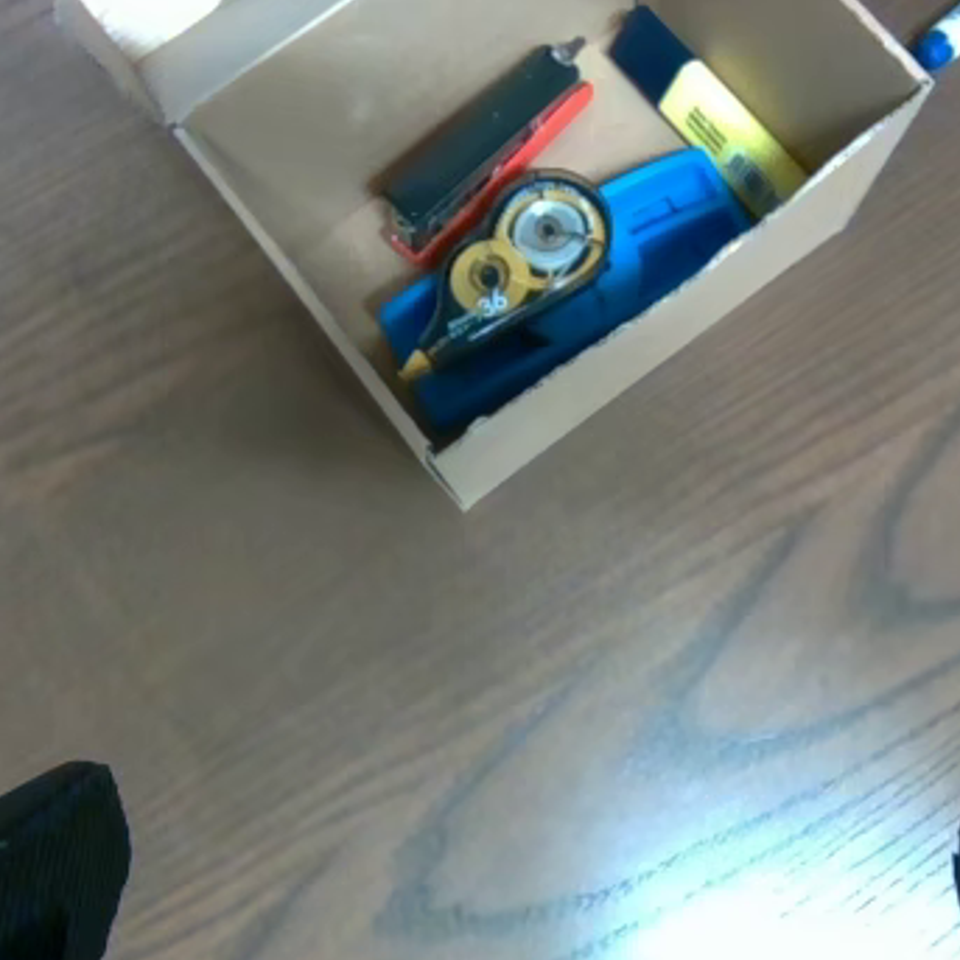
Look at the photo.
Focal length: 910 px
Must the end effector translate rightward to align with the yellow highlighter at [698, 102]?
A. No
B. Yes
B. Yes
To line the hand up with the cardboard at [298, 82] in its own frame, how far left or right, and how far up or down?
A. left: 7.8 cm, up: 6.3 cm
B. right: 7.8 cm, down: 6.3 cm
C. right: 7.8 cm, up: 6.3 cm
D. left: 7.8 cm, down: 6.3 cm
A. left: 7.8 cm, up: 6.3 cm
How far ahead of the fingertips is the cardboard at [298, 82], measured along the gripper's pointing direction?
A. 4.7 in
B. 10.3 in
B. 10.3 in
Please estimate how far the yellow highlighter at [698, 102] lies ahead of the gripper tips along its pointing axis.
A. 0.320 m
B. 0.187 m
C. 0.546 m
A. 0.320 m
